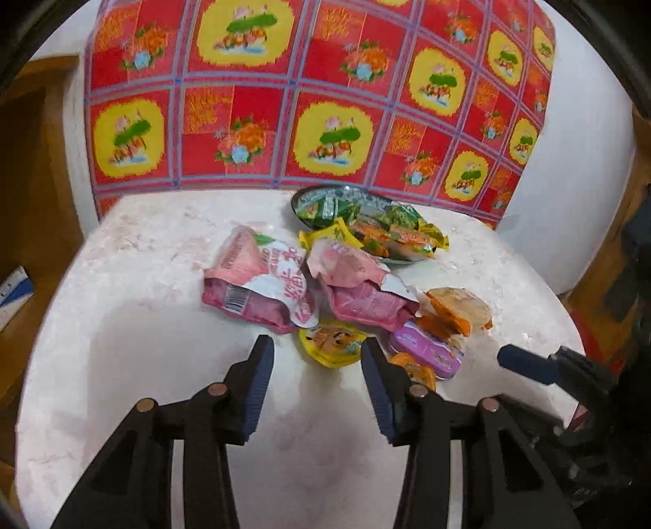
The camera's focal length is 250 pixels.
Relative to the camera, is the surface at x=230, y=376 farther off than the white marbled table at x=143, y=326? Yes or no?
No.
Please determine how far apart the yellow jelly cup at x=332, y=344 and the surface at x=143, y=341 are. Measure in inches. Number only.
4.7
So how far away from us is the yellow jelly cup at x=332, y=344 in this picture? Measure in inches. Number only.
5.5
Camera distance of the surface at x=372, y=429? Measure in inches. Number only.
4.6
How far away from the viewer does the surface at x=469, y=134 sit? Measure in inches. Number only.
13.2
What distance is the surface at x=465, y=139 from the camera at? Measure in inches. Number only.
13.5
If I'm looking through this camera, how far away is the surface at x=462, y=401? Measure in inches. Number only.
5.4
